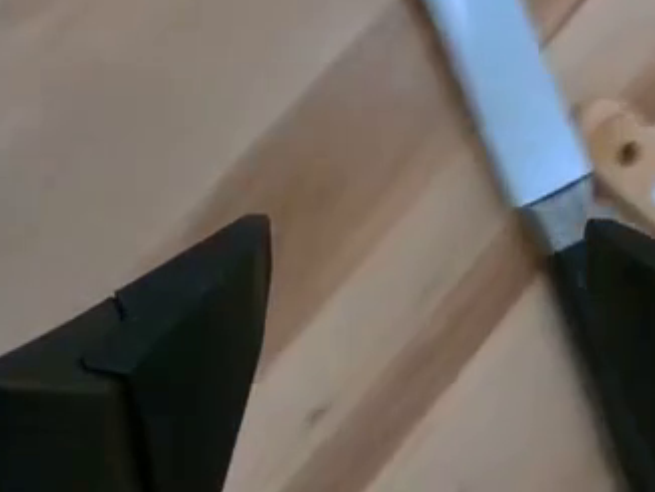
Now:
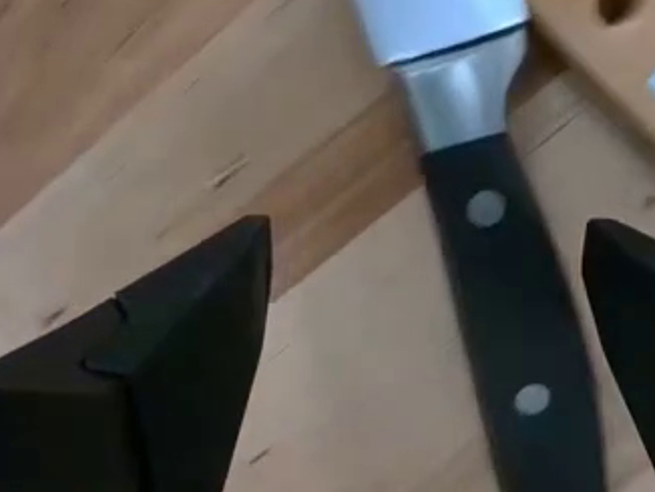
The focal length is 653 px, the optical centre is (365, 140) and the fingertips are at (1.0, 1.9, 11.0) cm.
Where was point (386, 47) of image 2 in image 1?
[522, 194]
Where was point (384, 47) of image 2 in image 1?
[520, 194]
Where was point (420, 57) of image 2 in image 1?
[541, 198]
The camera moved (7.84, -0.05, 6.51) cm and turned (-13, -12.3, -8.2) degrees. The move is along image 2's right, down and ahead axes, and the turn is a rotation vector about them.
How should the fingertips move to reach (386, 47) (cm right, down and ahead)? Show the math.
Same point in image 1: (522, 194)
Lens distortion: small
With the camera's turn undone = (522, 194) rotated by (13, 12.3, 8.2) degrees = (682, 78)
Shift in x = 682 - 386 = 296 px
Pixels from centre = 682 - 365 = 317 px
Depth = (focal length * move right - pixels from centre * move ahead) / shift = (653 * 7.84 - 317 * 6.51) / 296 = (5119.52 - 2063.67) / 296 = 3055.85 / 296 = 10.3 cm
Right of the camera = (x - centre x) * depth / focal length = (386 - 365) * 10.3 / 653 = 0.3 cm
Down from the camera = (y - centre y) * depth / focal length = (47 - 140) * 10.3 / 653 = -1.5 cm
Offset = (right, down, depth) - fingertips = (0.3, -1.5, 10.3) - (1.0, 1.9, 11.0) = (-0.7, -3.4, -0.7) cm
Between the fingers? no
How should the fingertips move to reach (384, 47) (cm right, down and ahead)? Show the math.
Same point in image 1: (520, 194)
Lens distortion: small
With the camera's turn undone = (520, 194) rotated by (13, 12.3, 8.2) degrees = (680, 78)
Shift in x = 680 - 384 = 296 px
Pixels from centre = 680 - 365 = 315 px
Depth = (focal length * move right - pixels from centre * move ahead) / shift = (653 * 7.84 - 315 * 6.51) / 296 = (5119.52 - 2050.65) / 296 = 3068.87 / 296 = 10.4 cm
Right of the camera = (x - centre x) * depth / focal length = (384 - 365) * 10.4 / 653 = 0.3 cm
Down from the camera = (y - centre y) * depth / focal length = (47 - 140) * 10.4 / 653 = -1.5 cm
Offset = (right, down, depth) - fingertips = (0.3, -1.5, 10.4) - (1.0, 1.9, 11.0) = (-0.7, -3.4, -0.6) cm
Between the fingers? no
